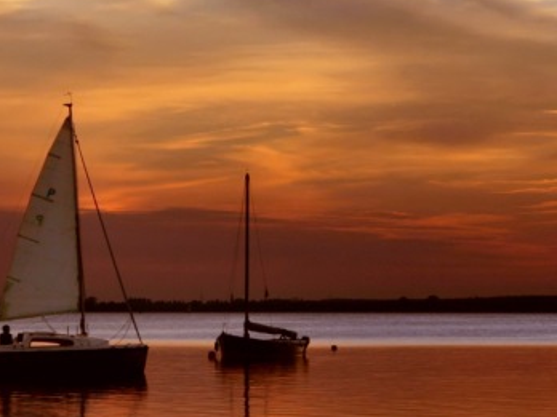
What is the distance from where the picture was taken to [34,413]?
196 feet

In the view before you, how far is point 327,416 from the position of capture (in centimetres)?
5831

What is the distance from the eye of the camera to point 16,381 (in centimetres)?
7309

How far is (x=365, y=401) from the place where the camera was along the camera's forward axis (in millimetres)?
66603

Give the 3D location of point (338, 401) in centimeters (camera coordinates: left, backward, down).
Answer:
(-249, -6663, 803)

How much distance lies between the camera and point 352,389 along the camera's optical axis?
250 feet

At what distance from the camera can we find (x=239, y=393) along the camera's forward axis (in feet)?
237

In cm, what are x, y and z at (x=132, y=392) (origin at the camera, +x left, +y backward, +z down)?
(648, -7140, 816)

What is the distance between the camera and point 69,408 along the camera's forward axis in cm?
6200

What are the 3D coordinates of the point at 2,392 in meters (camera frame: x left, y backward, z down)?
(12.21, -71.46, 8.15)

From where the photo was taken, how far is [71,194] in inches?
2977

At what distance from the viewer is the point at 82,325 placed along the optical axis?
78543 millimetres
